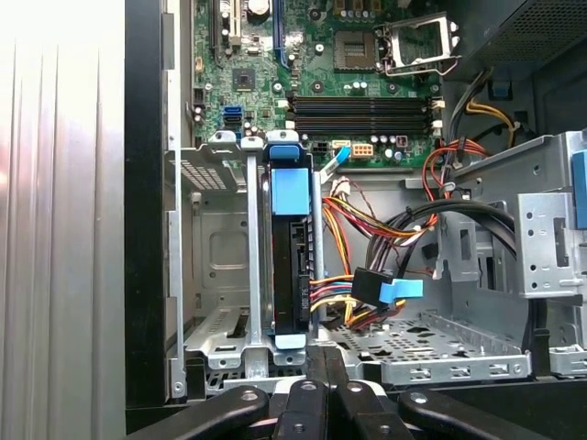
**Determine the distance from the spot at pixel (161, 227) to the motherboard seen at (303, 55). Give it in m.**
Around 0.263 meters

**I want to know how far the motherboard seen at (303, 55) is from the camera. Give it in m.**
Around 0.368 meters

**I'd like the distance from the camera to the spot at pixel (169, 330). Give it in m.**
Around 0.189 meters

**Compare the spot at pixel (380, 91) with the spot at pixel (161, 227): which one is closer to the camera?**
The spot at pixel (161, 227)

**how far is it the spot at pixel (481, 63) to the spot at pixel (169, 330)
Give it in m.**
Around 0.368 meters

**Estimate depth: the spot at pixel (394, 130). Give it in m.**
Around 0.361 meters

